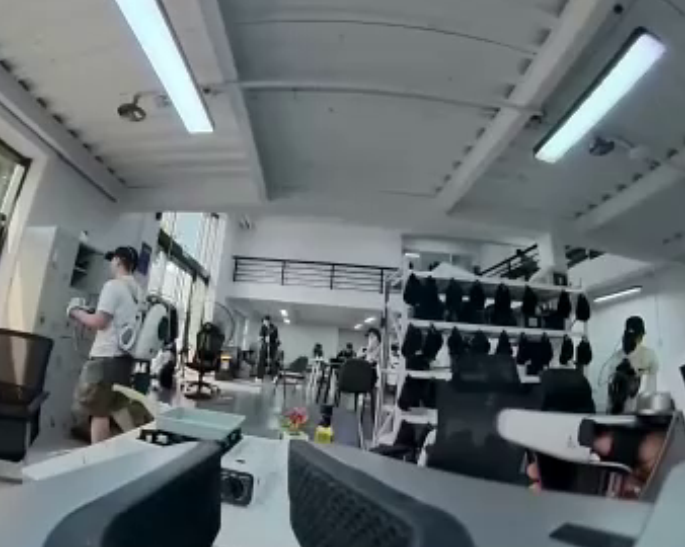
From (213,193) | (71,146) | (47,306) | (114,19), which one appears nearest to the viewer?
(114,19)

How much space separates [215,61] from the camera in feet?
5.615

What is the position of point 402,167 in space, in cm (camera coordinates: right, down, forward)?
(61.0, -103.5, 302.2)

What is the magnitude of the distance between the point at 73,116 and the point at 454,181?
3.639m

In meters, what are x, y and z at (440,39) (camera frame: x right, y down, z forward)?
(0.663, -1.384, 1.645)

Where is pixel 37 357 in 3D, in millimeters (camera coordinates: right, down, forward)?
(-1688, 484, 1136)

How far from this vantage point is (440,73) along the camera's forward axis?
6.288 feet

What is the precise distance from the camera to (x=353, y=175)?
10.515ft

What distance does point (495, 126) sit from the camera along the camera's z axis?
227.0 cm

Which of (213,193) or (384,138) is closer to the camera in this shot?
(384,138)

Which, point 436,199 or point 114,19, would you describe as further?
point 436,199

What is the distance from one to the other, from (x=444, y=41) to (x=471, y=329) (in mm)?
2125

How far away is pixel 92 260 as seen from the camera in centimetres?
220.2

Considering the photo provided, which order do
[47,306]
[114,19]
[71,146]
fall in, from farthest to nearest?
[71,146] → [47,306] → [114,19]

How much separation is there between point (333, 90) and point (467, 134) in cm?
117.8

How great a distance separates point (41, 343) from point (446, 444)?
7.513 ft

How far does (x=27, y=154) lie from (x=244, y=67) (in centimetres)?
229.4

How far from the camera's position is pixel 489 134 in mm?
2359

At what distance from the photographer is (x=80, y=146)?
2.224 m

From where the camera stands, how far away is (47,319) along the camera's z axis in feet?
5.374

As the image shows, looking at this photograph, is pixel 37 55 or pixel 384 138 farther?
pixel 384 138

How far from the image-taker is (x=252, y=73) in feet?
6.113

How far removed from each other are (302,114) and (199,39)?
3.208 ft
